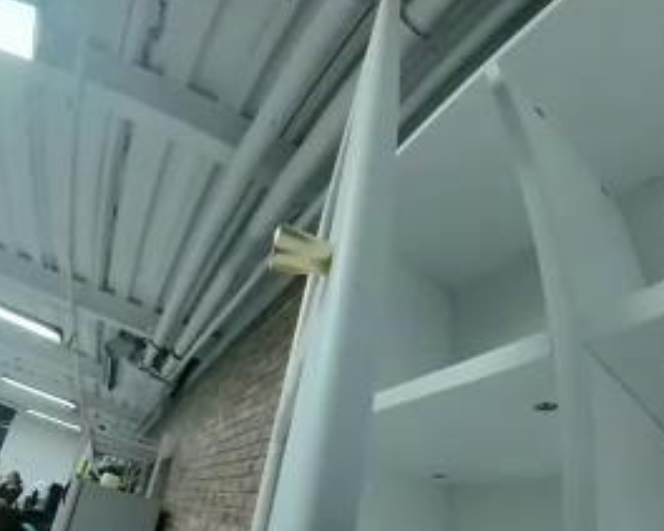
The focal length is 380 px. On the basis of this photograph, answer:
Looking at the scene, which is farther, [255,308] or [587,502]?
[255,308]

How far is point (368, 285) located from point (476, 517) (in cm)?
38.4

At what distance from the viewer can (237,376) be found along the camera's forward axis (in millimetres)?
1703

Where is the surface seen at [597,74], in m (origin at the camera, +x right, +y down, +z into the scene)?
(0.250, -0.195, 0.331)

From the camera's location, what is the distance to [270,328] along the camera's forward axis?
1.591 metres

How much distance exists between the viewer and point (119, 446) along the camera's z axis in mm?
2213

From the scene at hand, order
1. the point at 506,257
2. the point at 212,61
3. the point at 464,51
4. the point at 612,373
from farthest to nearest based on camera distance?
the point at 212,61 > the point at 464,51 > the point at 506,257 > the point at 612,373

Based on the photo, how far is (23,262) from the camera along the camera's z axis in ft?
7.783

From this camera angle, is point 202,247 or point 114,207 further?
point 114,207

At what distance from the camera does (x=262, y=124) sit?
109.5 cm

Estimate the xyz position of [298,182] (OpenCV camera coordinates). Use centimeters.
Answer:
(-10.4, -26.3, 122.7)

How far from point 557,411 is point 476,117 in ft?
1.008

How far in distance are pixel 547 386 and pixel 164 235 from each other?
7.221 feet

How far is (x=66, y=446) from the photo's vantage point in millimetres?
4204

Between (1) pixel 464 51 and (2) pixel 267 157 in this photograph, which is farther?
(2) pixel 267 157

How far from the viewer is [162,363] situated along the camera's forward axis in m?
2.569

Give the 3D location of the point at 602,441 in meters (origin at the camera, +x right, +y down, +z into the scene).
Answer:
(0.109, 0.062, 0.123)

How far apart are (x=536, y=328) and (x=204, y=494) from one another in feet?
4.870

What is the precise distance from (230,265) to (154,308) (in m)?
1.509

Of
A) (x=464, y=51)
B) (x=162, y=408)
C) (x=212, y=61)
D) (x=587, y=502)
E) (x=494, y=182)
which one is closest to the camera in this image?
(x=587, y=502)

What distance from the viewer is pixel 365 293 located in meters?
0.118

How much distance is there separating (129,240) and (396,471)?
2243 millimetres

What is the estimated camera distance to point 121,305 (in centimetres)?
263.4
